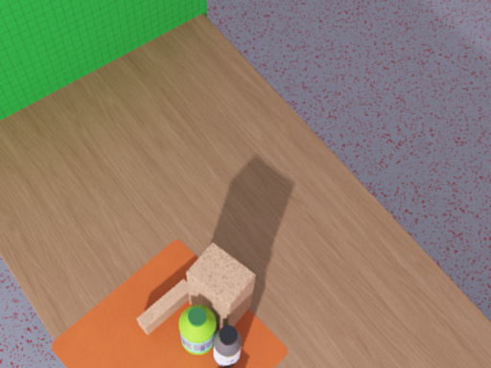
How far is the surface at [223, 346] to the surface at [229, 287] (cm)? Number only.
9.7
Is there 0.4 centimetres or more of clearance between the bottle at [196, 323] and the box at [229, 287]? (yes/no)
Yes.
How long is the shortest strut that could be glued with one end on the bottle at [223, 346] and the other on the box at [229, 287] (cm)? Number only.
1.4
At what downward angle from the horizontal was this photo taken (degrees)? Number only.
62
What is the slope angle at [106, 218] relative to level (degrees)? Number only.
0
